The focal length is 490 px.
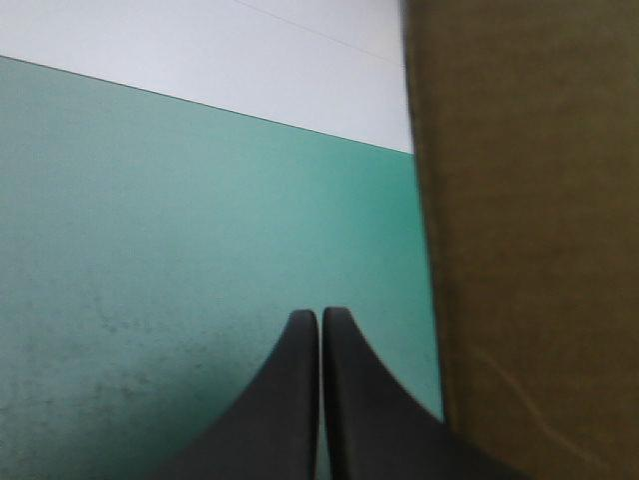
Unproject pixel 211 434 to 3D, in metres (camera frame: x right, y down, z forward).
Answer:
(-0.014, 0.030, 0.069)

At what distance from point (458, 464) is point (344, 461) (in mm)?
14

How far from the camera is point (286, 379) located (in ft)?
0.276

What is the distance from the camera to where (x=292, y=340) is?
0.098 meters

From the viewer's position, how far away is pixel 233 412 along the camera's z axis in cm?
7.5

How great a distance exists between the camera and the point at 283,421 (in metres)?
0.072

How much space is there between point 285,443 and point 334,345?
0.104 feet

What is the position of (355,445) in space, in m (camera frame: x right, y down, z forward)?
(0.005, 0.030, 0.065)

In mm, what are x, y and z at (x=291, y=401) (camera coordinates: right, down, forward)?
(-4, 29, 78)

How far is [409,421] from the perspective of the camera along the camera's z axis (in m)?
0.071

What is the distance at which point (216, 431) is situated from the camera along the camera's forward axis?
0.069m

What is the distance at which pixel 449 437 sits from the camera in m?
0.067

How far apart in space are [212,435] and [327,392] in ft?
0.120

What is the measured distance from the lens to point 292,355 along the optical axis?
3.63 inches

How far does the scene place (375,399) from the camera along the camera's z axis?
0.255 feet
